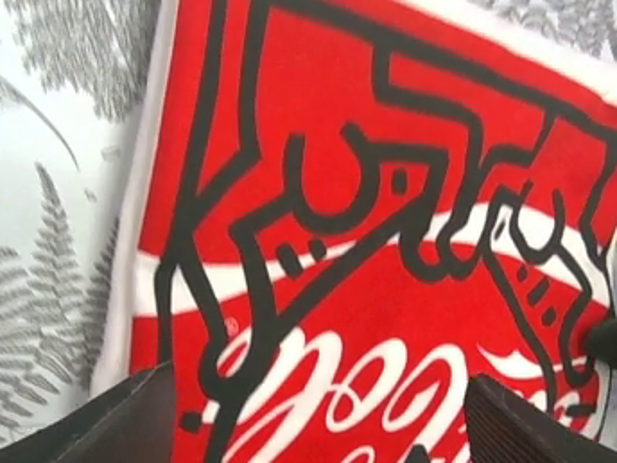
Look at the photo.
Taking the spot at pixel [336, 404] as the reference, how far behind it is the spot at pixel [517, 194] in depth?
A. 53.2 cm
B. 5.3 cm
C. 24.7 cm
D. 11.5 cm
B

Which is nearer to the camera, would you say: the spot at pixel [79, 219] or the spot at pixel [553, 259]?
A. the spot at pixel [79, 219]
B. the spot at pixel [553, 259]
A

Which of the spot at pixel [318, 307] and the spot at pixel [598, 221] is at the greater distance from the camera?
A. the spot at pixel [598, 221]
B. the spot at pixel [318, 307]
A

